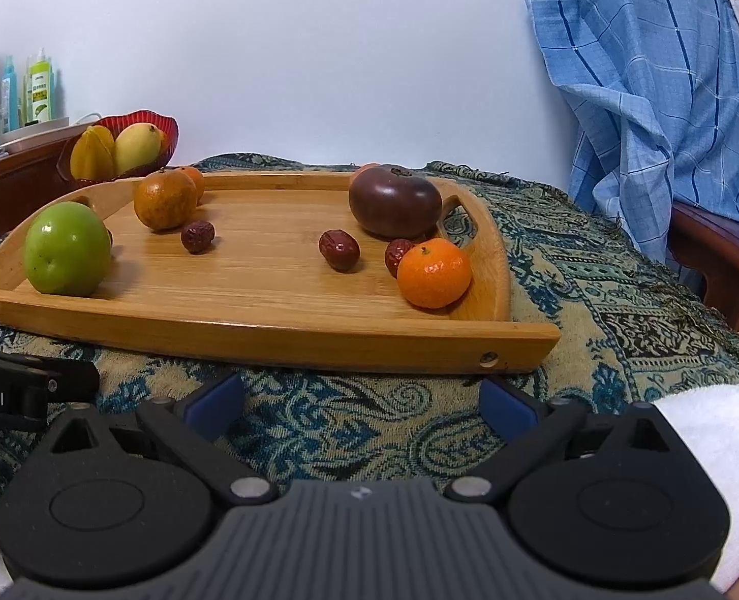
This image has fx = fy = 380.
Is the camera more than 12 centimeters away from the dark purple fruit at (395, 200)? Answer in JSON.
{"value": true}
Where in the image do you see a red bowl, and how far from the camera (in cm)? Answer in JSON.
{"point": [168, 123], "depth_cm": 53.2}
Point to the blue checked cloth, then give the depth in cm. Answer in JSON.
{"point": [661, 96], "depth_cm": 44.6}
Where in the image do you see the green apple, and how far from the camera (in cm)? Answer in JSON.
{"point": [66, 255], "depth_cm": 15.0}
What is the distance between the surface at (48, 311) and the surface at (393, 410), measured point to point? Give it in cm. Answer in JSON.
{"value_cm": 18.3}
